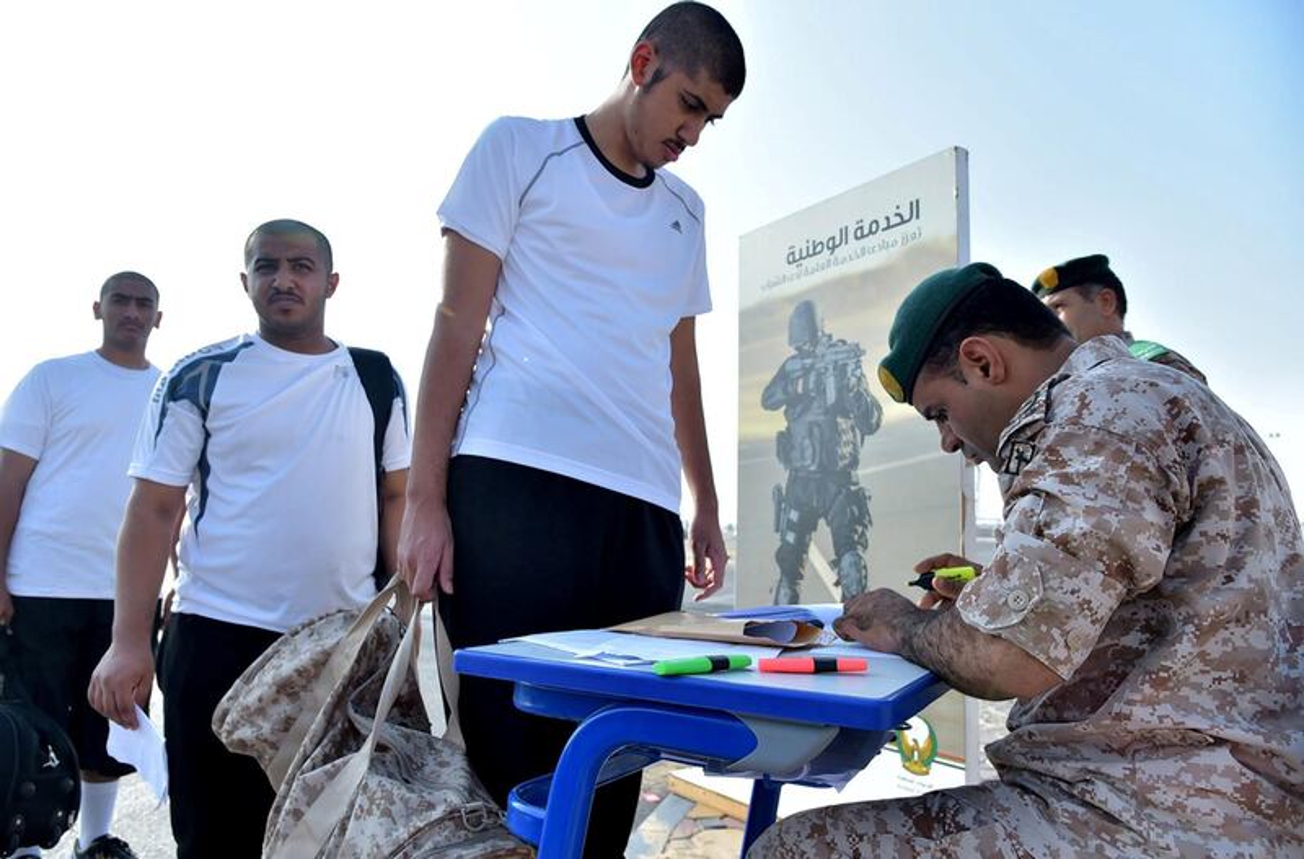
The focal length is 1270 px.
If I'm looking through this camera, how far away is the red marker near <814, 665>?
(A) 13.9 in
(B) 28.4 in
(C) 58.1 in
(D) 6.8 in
(C)
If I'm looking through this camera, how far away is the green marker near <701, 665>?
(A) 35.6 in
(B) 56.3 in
(B)
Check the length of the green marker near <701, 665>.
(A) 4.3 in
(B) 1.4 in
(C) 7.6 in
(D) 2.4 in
(A)
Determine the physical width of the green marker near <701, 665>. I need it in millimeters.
18 mm
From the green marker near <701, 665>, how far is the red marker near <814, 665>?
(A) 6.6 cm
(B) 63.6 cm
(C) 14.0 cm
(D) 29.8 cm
(C)
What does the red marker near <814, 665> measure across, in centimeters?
1.9 cm
